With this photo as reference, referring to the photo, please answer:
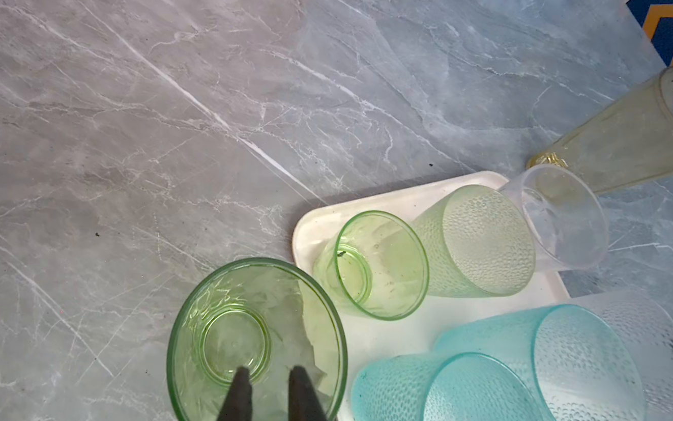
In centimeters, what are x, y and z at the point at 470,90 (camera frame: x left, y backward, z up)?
(-16.6, -47.5, 14.6)

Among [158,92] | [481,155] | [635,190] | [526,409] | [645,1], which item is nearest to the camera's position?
[526,409]

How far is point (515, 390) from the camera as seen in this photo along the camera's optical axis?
0.738 feet

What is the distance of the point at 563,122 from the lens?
515 mm

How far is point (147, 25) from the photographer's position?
333mm

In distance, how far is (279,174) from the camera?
1.113 ft

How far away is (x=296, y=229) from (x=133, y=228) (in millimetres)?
145

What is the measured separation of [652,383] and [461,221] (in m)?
0.161

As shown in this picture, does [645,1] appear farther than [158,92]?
Yes

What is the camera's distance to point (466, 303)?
14.55 inches

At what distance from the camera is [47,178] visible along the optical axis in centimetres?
25.6

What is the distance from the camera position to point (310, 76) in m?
0.390

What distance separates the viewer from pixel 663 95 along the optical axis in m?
0.337

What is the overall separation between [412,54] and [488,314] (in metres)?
0.299

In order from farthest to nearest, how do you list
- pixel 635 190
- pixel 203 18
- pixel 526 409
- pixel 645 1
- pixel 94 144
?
pixel 645 1 > pixel 635 190 > pixel 203 18 > pixel 94 144 > pixel 526 409

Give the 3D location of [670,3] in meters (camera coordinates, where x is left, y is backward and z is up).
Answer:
(-0.556, -0.690, 0.333)

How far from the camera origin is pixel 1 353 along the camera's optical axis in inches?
8.45

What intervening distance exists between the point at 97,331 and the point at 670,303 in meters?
0.601

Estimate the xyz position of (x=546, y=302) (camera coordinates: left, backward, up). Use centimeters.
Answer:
(-20.8, -40.4, -8.6)

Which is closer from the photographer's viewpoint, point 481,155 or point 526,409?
point 526,409

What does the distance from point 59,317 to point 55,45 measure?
0.249 m

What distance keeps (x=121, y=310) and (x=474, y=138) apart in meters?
0.419

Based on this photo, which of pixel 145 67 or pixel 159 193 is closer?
pixel 159 193
